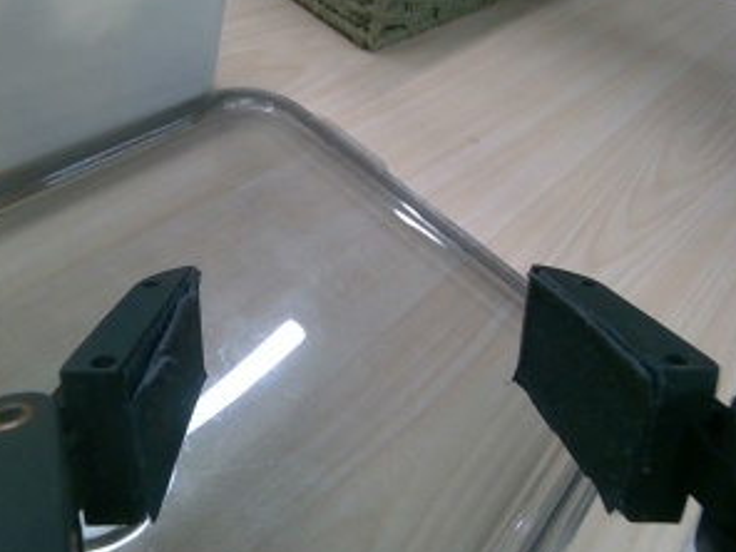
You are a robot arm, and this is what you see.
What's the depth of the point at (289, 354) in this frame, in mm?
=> approx. 172 millimeters
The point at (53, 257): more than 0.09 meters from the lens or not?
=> yes
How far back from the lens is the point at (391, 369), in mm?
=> approx. 179 millimeters
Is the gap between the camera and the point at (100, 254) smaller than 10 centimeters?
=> no
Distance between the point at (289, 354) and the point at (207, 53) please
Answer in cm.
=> approx. 13.1 centimeters
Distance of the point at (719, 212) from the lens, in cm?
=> approx. 28.7 centimeters
